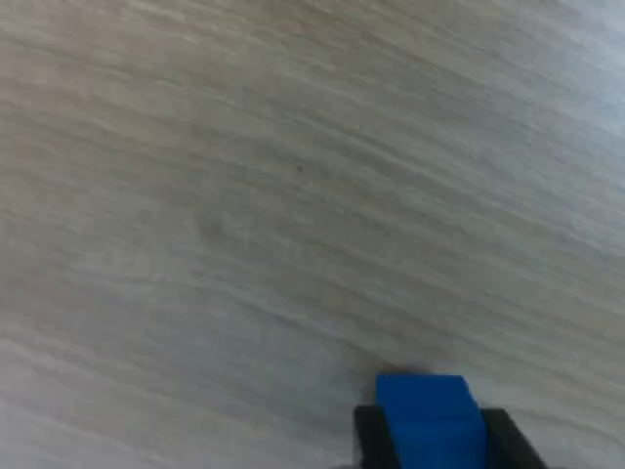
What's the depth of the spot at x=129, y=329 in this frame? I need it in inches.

The depth is 6.9 in.

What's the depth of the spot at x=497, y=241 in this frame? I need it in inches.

The depth is 6.7 in.

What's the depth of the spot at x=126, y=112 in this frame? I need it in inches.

The depth is 6.2 in.

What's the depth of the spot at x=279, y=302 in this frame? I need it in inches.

The depth is 6.9 in.

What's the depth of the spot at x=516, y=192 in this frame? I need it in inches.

The depth is 6.6 in.

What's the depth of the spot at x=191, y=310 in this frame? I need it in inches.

The depth is 6.9 in.

